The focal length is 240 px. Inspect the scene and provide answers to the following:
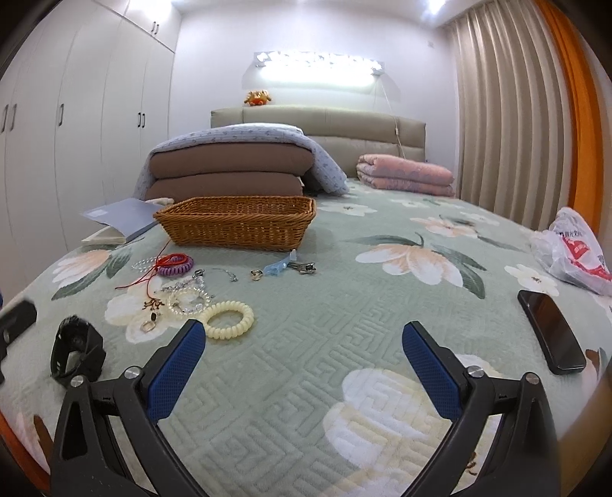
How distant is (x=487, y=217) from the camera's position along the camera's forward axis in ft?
2.76

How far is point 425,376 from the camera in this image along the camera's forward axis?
79 mm

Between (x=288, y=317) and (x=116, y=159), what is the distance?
5.651 feet

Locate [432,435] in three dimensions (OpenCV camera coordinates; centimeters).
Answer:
(8.5, 11.9, 10.4)

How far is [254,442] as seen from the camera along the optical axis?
0.351ft

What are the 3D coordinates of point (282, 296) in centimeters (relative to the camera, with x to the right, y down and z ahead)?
(-2.5, 4.6, 26.0)

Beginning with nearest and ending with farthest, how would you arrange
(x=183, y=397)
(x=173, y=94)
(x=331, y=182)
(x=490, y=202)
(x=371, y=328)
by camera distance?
(x=183, y=397)
(x=371, y=328)
(x=331, y=182)
(x=490, y=202)
(x=173, y=94)

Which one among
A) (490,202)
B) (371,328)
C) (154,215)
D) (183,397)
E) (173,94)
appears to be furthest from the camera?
(173,94)

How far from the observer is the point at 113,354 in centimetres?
14.8

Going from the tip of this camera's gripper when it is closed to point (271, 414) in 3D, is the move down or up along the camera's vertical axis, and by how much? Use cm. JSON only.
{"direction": "down", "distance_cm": 6.9}

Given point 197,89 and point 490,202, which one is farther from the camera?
point 197,89

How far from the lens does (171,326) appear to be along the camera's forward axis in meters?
0.20

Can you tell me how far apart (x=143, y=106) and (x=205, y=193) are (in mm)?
1451

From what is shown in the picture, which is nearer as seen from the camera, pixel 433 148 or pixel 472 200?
pixel 472 200

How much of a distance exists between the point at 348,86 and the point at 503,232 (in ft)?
6.15

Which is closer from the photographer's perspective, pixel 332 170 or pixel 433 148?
pixel 332 170

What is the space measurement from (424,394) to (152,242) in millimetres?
498

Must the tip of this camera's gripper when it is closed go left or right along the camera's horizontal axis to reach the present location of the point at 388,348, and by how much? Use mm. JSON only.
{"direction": "right", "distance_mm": 72}

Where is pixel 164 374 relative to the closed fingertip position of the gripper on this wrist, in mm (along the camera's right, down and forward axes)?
(-50, 5, -66)

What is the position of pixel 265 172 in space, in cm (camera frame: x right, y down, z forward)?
(-14.4, -29.8, 81.0)

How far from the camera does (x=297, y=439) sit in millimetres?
112

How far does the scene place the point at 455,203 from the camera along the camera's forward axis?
1.10 m

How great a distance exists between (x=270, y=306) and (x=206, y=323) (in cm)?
7.0

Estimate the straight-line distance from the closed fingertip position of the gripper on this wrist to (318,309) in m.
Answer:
0.11

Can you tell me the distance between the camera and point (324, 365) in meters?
0.17

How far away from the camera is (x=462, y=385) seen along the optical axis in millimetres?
55

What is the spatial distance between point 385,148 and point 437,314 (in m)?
1.93
